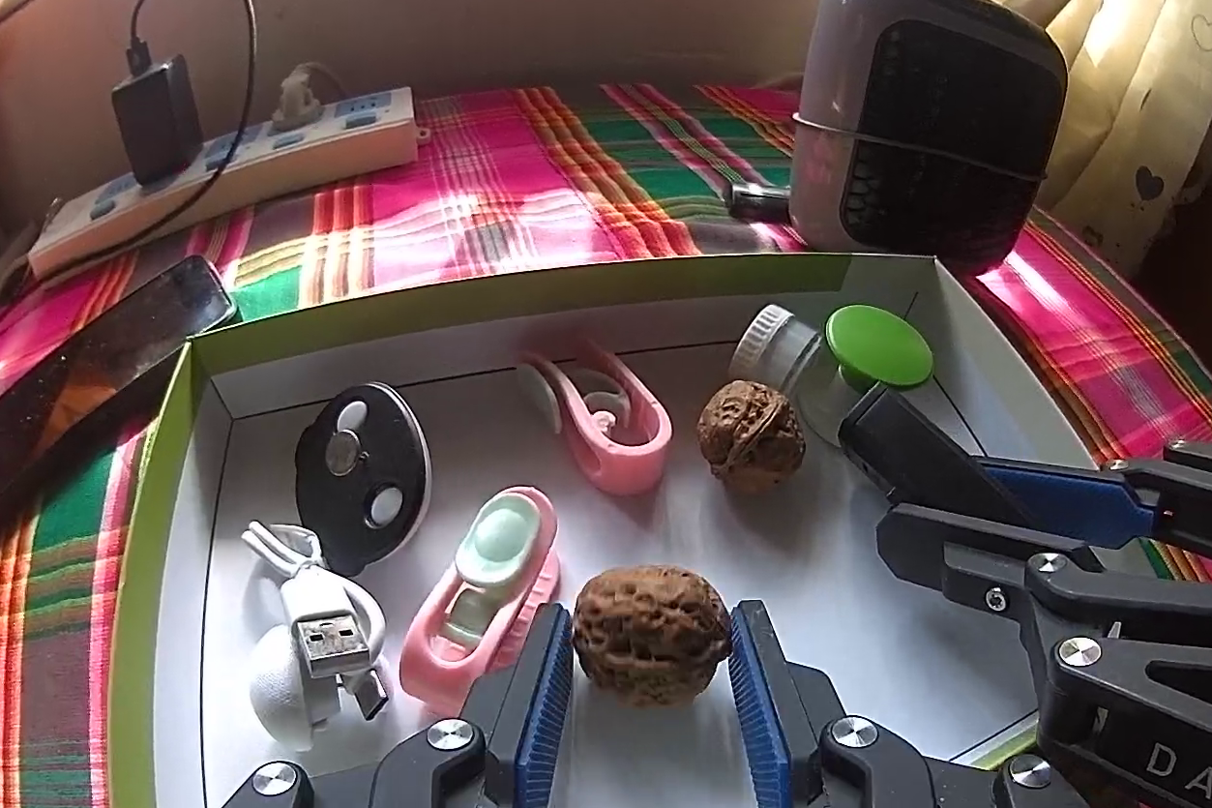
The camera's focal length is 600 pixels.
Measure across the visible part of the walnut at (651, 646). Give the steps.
Physical size ≈ 2.8 cm
Edges: (651, 564), (651, 704)
Size in pixels = 704 - 564 = 140 px
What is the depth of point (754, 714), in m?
0.09
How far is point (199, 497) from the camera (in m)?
0.12
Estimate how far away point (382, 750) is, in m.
0.11
